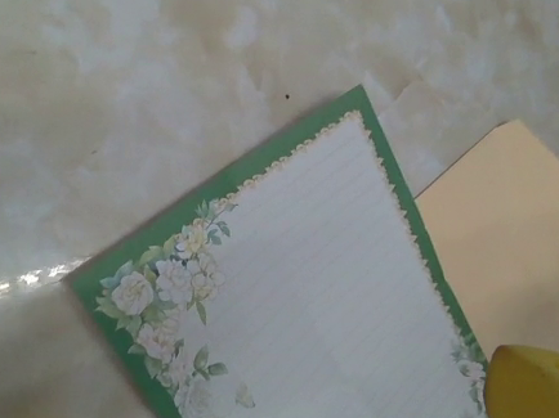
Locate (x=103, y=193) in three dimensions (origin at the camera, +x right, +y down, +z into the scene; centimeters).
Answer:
(-7.0, -0.6, 19.6)

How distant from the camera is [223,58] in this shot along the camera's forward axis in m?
0.233

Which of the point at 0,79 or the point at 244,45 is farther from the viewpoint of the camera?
the point at 244,45

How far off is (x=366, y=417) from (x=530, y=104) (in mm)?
257

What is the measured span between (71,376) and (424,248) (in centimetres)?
20.1

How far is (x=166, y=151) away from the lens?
0.213 metres

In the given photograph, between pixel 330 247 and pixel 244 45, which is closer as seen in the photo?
pixel 244 45

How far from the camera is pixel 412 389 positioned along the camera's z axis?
0.288 meters

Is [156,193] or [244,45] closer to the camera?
[156,193]

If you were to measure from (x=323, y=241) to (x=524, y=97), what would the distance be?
22.0 centimetres

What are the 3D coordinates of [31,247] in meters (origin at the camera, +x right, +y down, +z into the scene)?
(-0.091, 0.014, 0.179)

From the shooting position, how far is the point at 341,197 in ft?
0.875

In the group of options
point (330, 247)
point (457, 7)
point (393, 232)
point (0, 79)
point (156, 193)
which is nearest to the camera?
point (0, 79)

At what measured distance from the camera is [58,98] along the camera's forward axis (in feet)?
0.618

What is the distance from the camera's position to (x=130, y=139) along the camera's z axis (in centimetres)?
20.4

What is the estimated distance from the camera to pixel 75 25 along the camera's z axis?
194 millimetres

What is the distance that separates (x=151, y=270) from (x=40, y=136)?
0.224ft

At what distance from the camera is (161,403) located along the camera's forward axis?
20.3 cm

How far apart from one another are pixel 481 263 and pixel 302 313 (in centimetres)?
14.3

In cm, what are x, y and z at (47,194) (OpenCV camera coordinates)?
(-8.8, -0.5, 18.4)

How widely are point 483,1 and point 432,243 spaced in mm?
184

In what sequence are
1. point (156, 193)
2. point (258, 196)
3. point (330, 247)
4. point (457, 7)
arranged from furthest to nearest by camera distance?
point (457, 7), point (330, 247), point (258, 196), point (156, 193)

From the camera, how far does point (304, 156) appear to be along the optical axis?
0.825 ft
